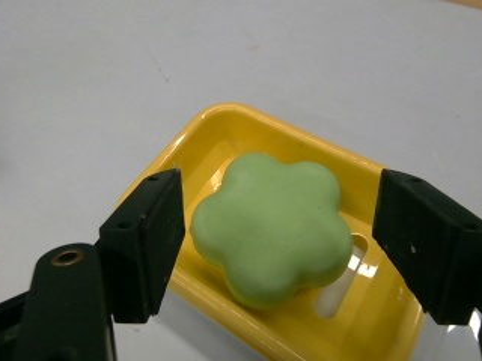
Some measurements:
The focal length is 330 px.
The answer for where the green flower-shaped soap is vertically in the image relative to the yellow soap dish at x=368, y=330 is up.
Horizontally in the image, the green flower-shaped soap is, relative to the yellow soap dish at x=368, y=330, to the left.
